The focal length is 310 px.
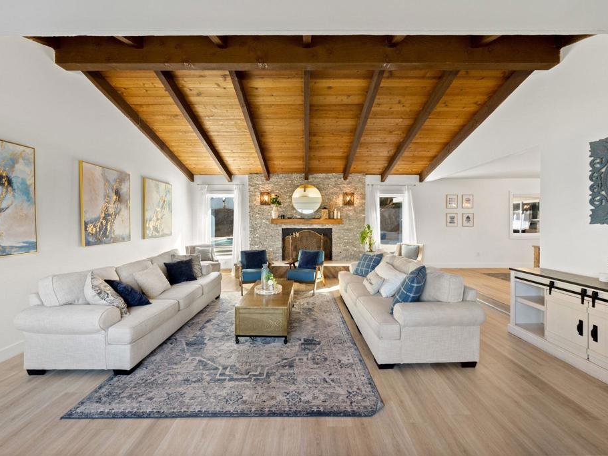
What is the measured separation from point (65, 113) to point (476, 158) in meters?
6.39

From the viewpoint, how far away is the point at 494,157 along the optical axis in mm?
4900

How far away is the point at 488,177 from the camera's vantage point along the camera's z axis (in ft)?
26.6

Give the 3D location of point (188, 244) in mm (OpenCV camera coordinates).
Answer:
(-3137, 436, 8422)

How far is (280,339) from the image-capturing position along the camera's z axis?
3.64 metres

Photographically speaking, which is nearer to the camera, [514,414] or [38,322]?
[514,414]

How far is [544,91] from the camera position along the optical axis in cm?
388

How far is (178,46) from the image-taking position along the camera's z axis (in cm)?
384

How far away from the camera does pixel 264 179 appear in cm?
847

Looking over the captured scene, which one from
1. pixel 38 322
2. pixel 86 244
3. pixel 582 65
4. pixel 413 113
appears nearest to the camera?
pixel 38 322

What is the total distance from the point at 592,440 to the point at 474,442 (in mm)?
772

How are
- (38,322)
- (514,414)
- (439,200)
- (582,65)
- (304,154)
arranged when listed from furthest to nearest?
(439,200) → (304,154) → (582,65) → (38,322) → (514,414)

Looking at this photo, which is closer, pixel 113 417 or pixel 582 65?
pixel 113 417

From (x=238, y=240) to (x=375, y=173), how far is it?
166 inches

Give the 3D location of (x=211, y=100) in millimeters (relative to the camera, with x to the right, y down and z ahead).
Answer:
(-1543, -2142, 5191)

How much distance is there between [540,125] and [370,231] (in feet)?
15.8

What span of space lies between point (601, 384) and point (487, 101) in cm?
427

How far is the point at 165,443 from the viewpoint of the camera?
78.5 inches

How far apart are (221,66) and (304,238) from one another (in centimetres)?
531

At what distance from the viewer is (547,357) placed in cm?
316

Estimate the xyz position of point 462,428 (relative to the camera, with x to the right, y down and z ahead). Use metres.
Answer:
(1.09, 1.38, 2.10)

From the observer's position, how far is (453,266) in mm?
8641

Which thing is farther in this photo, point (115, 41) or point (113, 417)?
point (115, 41)
